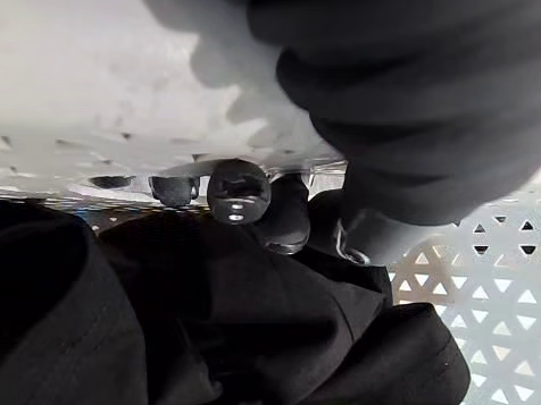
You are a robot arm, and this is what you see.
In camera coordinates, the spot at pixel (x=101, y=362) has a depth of 8.5 cm.
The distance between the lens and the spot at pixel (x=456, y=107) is 5.1 cm.
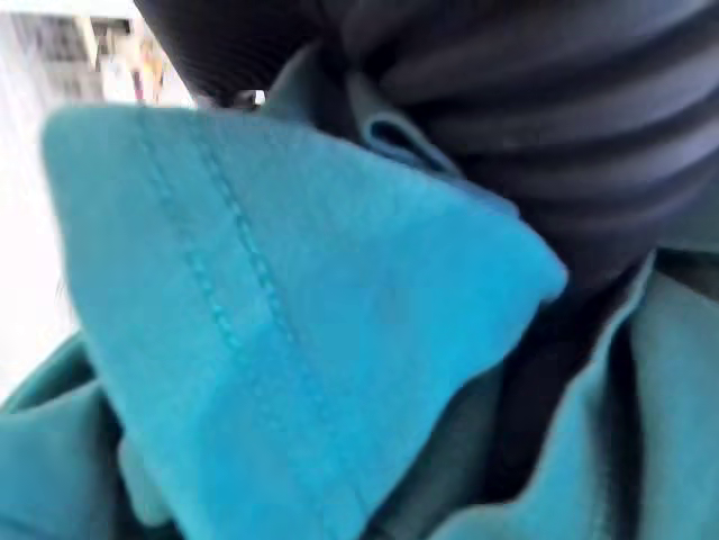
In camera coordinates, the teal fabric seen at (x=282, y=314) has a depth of 6.1 cm.
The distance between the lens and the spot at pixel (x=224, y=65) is 9.0 cm.
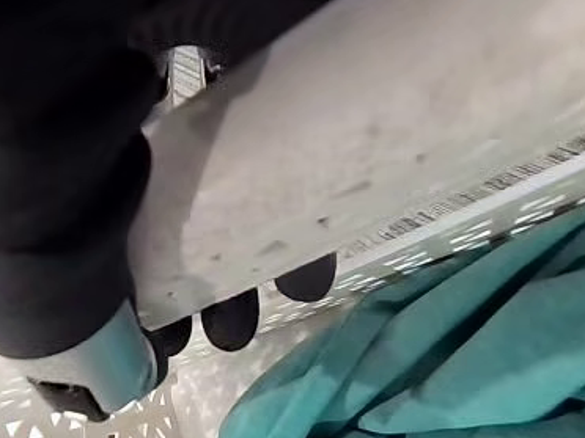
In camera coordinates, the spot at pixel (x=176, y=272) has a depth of 8.9 cm.
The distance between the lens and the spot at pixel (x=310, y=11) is 6.5 cm.
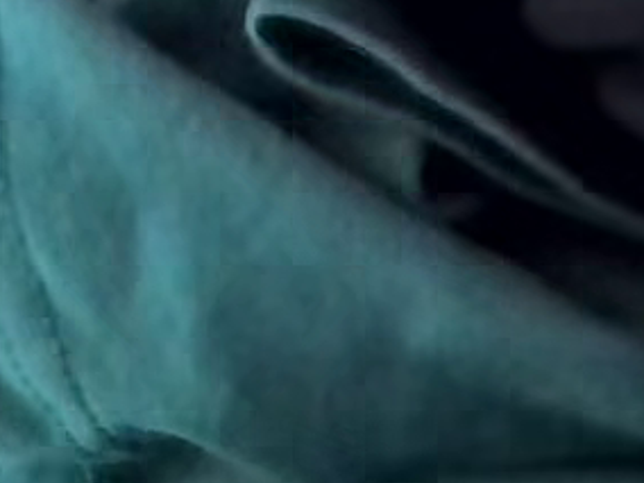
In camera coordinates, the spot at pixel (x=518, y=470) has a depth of 8.2 cm.
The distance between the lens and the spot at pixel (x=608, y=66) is 6.4 cm.
